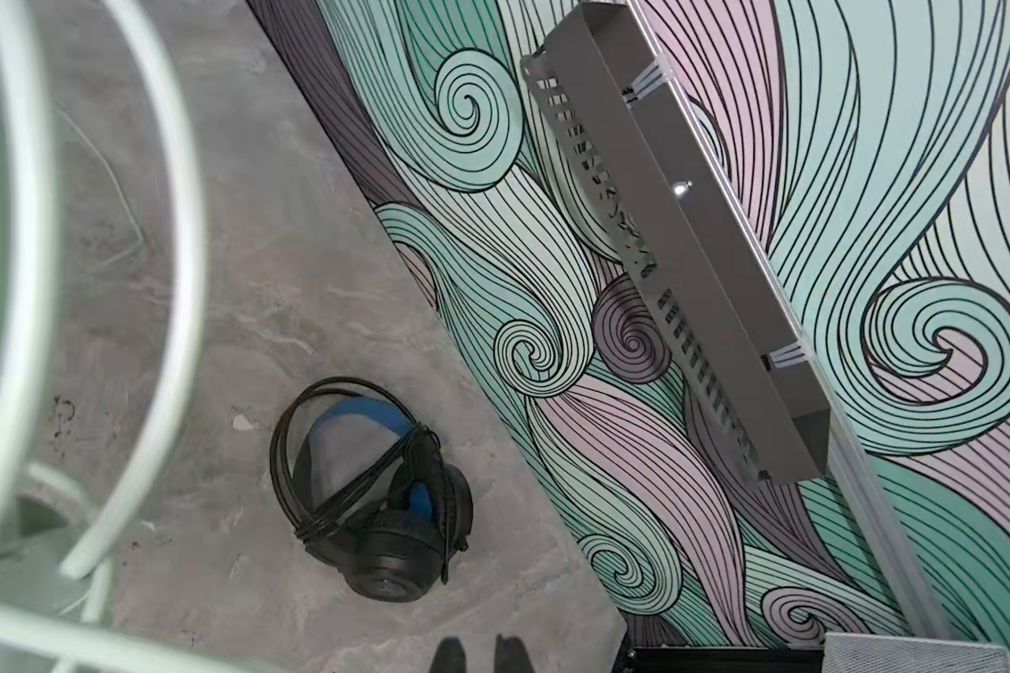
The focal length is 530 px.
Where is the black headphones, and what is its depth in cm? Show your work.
Location: (396, 541)
Endpoints: (283, 412), (448, 563)
Size in pixels = √((448 − 283)² + (563 − 412)²) = 224 px
Real size ≈ 21.9 cm
Depth = focal length × real size / size in pixels = 530 × 21.9 / 224 = 51.8 cm
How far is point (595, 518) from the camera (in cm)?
79.0
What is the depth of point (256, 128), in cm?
64.0
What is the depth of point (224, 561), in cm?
47.0
